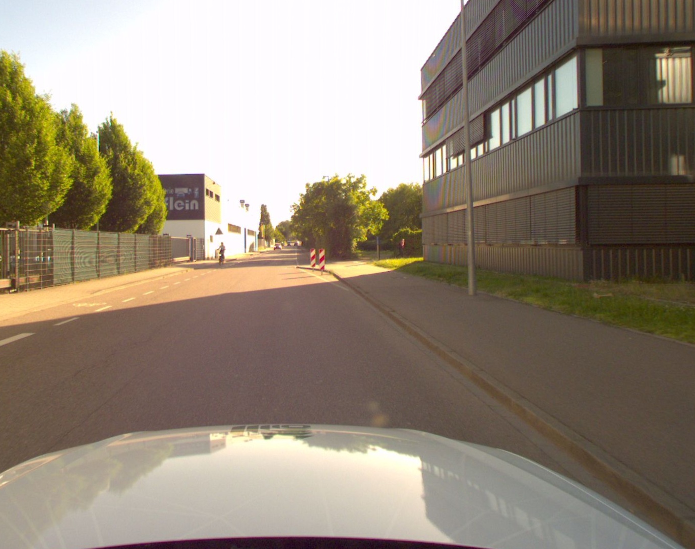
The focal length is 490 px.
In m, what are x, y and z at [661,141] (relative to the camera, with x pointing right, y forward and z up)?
(7.79, 13.94, 3.39)

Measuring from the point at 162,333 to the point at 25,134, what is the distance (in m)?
11.0

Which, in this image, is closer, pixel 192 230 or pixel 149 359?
pixel 149 359

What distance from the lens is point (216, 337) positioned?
8093mm

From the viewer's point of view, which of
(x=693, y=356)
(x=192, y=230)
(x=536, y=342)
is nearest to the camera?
(x=693, y=356)

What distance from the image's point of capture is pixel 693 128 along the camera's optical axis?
14004 millimetres

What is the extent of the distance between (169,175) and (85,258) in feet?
91.2

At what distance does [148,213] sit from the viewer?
25076 millimetres

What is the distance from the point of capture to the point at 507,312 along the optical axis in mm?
10431

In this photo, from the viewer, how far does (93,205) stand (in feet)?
63.6

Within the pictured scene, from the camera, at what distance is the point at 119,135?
24.2 m

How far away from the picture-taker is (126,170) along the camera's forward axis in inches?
945

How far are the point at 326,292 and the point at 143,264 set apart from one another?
15.2 m

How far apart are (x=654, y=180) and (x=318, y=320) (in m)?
9.57

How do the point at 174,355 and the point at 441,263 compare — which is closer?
the point at 174,355

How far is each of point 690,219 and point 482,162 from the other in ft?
26.0

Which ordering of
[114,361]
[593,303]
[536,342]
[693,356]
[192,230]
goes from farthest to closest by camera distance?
[192,230] > [593,303] > [536,342] > [693,356] > [114,361]

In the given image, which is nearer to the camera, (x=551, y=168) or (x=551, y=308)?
(x=551, y=308)

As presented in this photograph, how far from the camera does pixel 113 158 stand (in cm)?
2358

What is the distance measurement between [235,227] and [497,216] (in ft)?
185

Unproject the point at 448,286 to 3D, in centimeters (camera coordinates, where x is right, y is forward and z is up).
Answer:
(300, 1648, -32)

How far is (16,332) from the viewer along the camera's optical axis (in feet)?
27.5

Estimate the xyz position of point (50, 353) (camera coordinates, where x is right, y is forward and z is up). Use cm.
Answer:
(-435, 665, -116)
